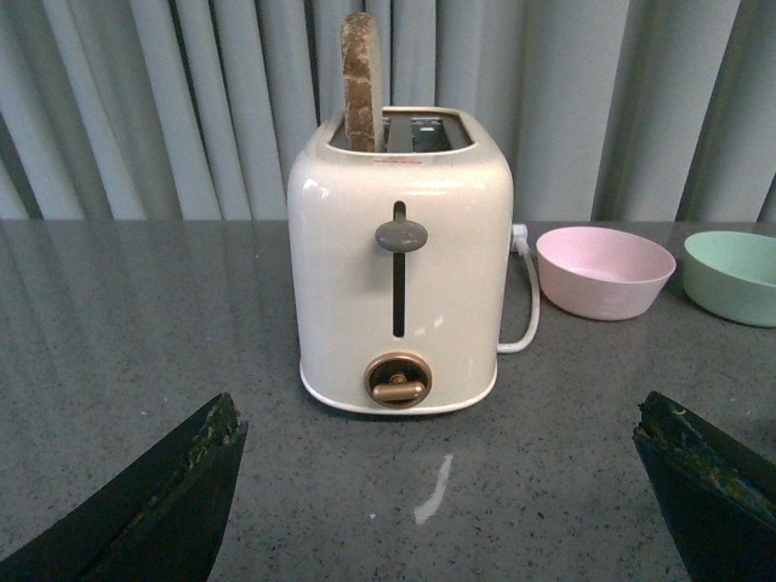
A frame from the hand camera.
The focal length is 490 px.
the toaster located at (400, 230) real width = 0.116 m
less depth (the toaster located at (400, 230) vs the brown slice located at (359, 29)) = The toaster
